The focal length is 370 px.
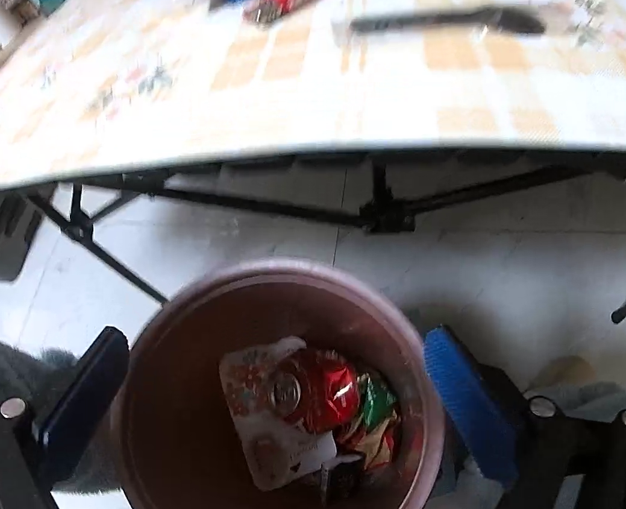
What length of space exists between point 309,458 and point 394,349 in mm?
210

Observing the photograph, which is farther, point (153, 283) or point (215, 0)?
point (153, 283)

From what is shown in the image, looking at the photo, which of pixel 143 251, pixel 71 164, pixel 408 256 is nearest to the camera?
pixel 71 164

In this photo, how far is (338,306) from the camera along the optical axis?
0.305m

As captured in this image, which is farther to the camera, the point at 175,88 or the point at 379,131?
the point at 175,88

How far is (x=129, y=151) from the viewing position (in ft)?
0.520

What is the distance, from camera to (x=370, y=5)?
16.8 centimetres

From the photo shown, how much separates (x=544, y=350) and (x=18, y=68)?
896 mm

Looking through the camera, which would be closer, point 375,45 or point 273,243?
point 375,45

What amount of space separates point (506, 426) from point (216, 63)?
0.200 metres

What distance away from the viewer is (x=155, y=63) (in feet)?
0.646

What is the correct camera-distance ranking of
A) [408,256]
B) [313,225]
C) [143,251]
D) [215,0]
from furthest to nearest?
1. [143,251]
2. [313,225]
3. [408,256]
4. [215,0]

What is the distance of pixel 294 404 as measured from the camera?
1.180ft

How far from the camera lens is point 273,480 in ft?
1.180

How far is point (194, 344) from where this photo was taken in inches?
13.01

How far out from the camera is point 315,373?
38.0 cm

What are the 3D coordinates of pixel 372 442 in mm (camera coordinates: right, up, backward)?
(73, -221, -393)

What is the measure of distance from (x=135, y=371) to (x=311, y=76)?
26.6cm

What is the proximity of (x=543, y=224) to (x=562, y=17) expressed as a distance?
53.9cm

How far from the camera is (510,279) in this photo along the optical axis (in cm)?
56.3

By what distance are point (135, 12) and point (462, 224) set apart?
593 mm

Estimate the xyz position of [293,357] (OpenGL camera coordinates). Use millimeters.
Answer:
(-20, -112, -393)

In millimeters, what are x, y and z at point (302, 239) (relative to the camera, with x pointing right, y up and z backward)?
(-19, 29, -694)
